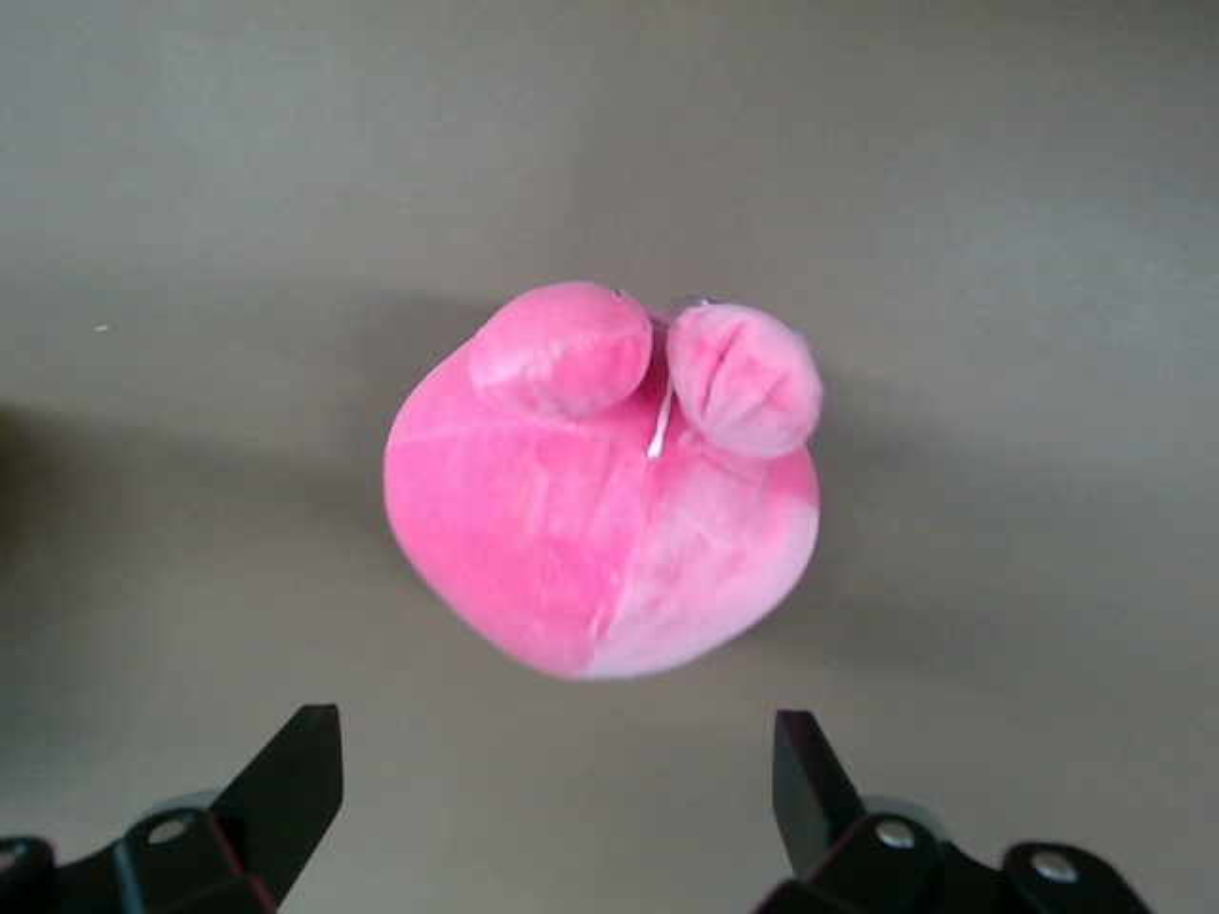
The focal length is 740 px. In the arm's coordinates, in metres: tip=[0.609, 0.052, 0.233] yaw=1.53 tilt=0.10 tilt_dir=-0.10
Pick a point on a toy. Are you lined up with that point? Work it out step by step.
Toy: pixel (602, 496)
Where the gripper would land: (582, 569)
Error right in the picture ~ 0.007 m
Error up in the picture ~ 0.027 m
Picture right, in the arm's axes = (cos(yaw), sin(yaw)) = (cos(1.53), sin(1.53)) = (0.041, 0.999)
Picture up, in the arm's axes = (-sin(yaw), cos(yaw)) = (-0.999, 0.041)
Move = error right * picture right + error up * picture up = 0.007 * (0.041, 0.999) + 0.027 * (-0.999, 0.041) = (-0.027, 0.008) m
New position = tip + move = (0.609, 0.052) + (-0.027, 0.008) = (0.582, 0.060) m
Distance to move = sqrt((-0.027)**2 + 0.008**2) = 0.028 m
Lined up (within 0.02 m)? 0.028 >= 0.02, so no
